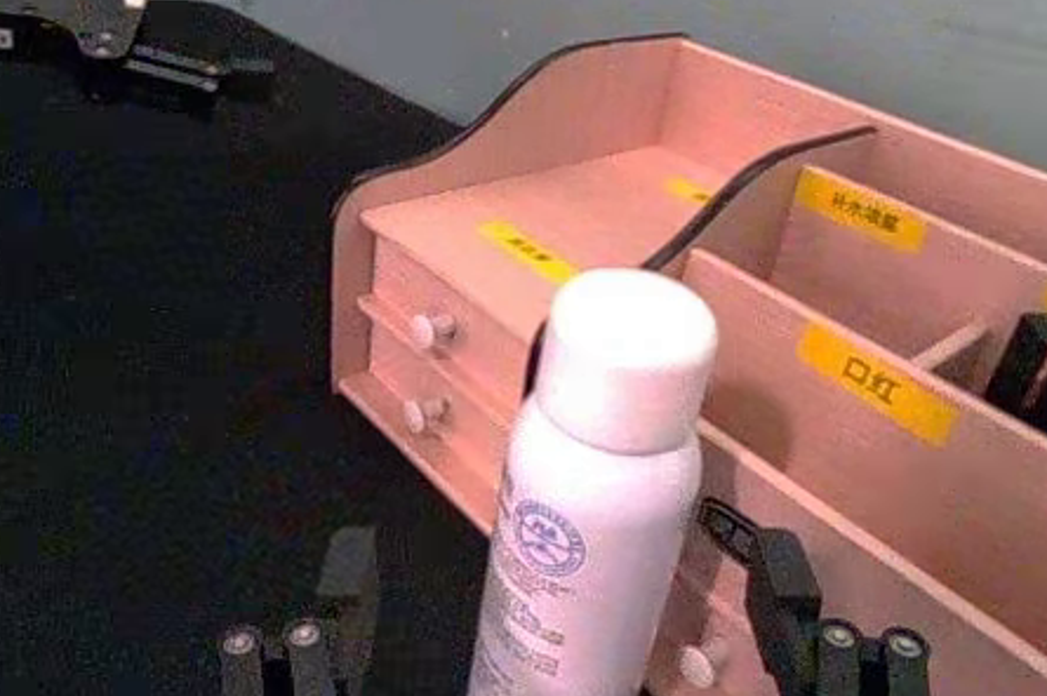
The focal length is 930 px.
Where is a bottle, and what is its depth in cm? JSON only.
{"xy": [603, 457], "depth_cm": 19.2}
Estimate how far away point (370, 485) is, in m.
0.35
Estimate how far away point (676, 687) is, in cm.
27.8
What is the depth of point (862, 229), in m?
0.33
